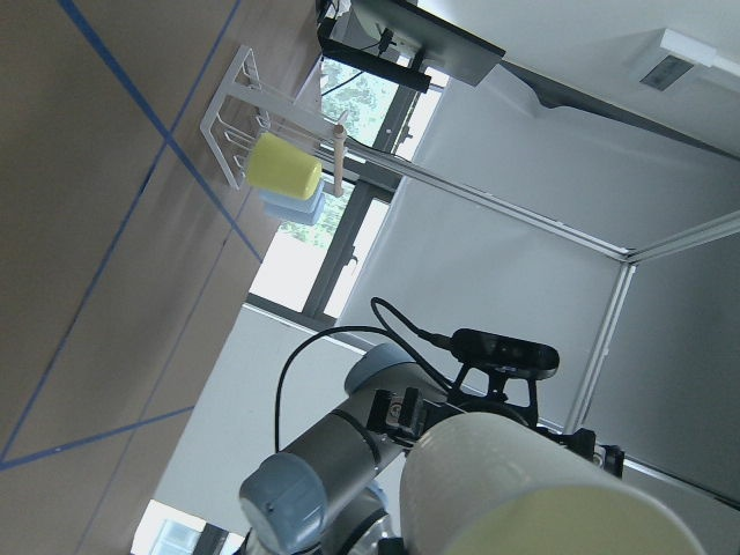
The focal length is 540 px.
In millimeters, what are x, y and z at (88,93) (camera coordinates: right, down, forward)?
(-238, -159, 453)

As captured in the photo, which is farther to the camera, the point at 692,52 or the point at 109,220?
the point at 692,52

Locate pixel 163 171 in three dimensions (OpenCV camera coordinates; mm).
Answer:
(-249, -131, 647)

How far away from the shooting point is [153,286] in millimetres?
764

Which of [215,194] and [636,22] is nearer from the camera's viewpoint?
[215,194]

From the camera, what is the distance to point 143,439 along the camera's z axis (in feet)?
3.364

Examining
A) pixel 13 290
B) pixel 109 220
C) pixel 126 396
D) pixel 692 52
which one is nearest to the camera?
pixel 13 290

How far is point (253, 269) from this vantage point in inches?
52.75

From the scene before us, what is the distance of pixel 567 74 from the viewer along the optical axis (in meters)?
2.847

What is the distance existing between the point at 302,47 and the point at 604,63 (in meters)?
2.184

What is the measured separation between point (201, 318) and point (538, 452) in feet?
3.216

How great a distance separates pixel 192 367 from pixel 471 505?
109.2 centimetres

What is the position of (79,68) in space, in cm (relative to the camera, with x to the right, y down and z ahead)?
(-23.4, -17.0, 43.0)

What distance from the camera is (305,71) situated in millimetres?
1077

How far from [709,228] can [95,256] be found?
3.751 ft

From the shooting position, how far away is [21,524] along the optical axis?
0.646 metres

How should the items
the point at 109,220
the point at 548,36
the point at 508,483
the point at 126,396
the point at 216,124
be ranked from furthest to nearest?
1. the point at 548,36
2. the point at 126,396
3. the point at 216,124
4. the point at 109,220
5. the point at 508,483

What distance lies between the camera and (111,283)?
0.634 m

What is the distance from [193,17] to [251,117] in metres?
0.300

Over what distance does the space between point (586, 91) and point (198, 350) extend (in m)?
2.623

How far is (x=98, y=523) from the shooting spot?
3.117ft

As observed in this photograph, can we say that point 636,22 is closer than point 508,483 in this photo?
No

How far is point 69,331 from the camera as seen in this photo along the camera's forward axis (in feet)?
1.918
